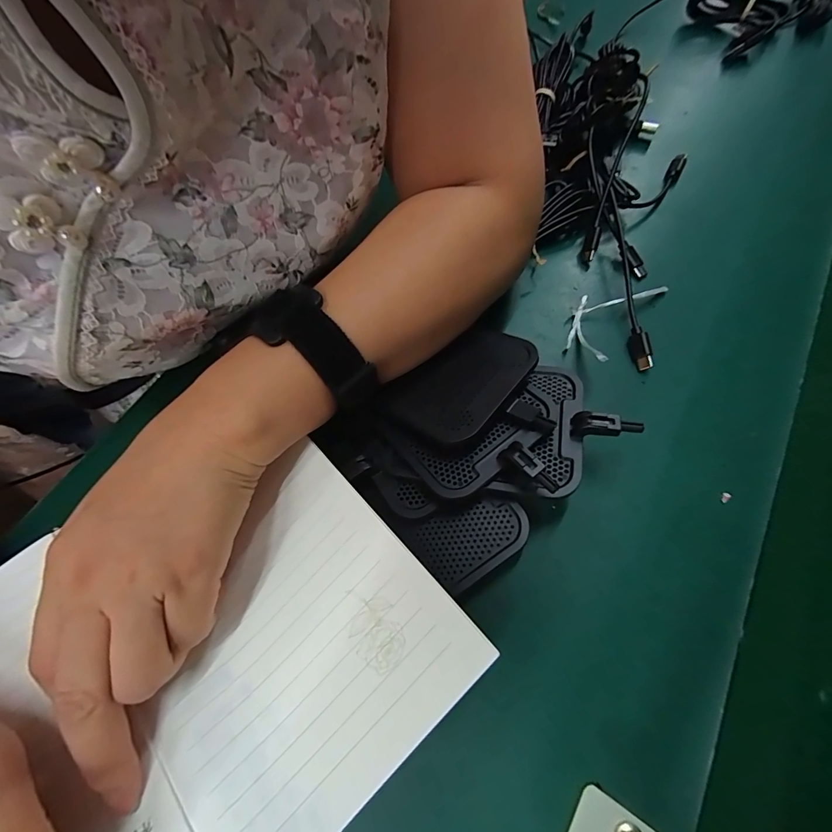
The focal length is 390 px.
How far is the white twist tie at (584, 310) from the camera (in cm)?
25.5
